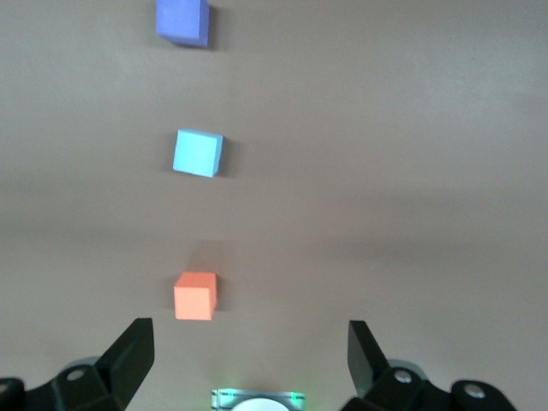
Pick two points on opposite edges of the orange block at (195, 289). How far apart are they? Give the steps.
Actual size: about 8.3 cm
Edge pixels: (195, 272), (195, 319)
Size in pixels = 319 - 272 = 47 px
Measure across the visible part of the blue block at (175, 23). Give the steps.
Actual size: about 7.2 cm
Edge pixels: (157, 23), (208, 23)
Size in pixels = 208 - 157 = 51 px
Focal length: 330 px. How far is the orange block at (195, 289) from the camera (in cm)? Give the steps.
Depth = focal length * actual size / size in pixels = 330 * 8.3 / 47 = 58.3 cm
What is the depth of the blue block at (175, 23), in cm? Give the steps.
Depth = focal length * actual size / size in pixels = 330 * 7.2 / 51 = 46.6 cm
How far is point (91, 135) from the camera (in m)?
0.550
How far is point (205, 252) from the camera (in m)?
0.608
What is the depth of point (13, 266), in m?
0.613
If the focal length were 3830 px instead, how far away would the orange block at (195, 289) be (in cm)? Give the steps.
Depth = focal length * actual size / size in pixels = 3830 * 8.3 / 47 = 676.4 cm
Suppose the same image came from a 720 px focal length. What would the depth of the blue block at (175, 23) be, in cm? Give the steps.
Depth = focal length * actual size / size in pixels = 720 * 7.2 / 51 = 101.6 cm
